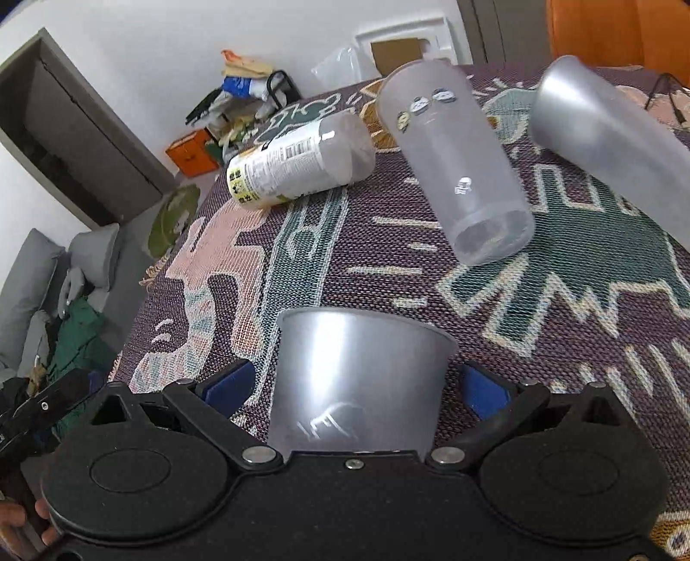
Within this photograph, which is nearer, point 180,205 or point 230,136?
point 230,136

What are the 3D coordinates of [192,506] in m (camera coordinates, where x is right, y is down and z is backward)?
(-0.026, 0.036, -0.038)

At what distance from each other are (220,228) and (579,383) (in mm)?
349

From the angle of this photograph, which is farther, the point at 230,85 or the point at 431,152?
the point at 230,85

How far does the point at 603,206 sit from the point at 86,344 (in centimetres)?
160.1

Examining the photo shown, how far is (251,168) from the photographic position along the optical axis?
256 mm

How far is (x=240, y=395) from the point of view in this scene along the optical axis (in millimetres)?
118

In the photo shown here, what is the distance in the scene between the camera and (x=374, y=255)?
0.23 metres

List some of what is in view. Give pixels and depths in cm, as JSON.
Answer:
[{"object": "frosted plastic cup", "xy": [354, 388], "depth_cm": 10.2}, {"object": "labelled cup", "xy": [298, 166], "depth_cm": 24.0}]

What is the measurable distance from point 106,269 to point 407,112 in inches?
58.22

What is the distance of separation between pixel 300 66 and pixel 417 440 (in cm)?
185.2

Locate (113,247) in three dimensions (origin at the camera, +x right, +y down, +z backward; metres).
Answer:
(-1.092, -0.171, -1.153)

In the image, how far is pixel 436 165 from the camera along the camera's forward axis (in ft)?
0.59

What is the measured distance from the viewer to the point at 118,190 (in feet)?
7.49

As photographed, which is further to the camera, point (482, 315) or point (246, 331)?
point (246, 331)

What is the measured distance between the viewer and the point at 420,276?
0.20 metres

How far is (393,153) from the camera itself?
27.6 centimetres

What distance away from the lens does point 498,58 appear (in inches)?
44.22
